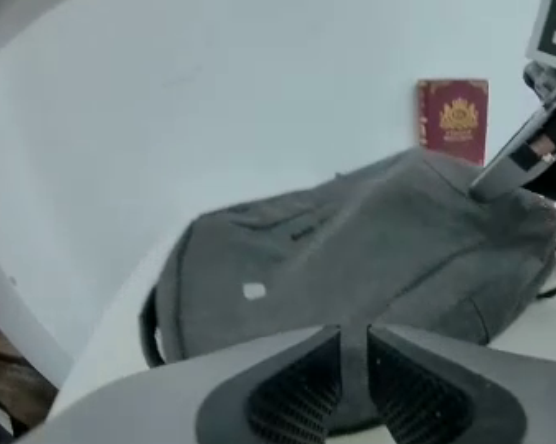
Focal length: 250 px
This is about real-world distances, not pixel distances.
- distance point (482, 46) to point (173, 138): 0.75 m
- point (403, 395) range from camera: 0.07 m
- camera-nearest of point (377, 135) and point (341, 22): Point (341, 22)
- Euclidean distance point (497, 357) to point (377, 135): 0.54 m
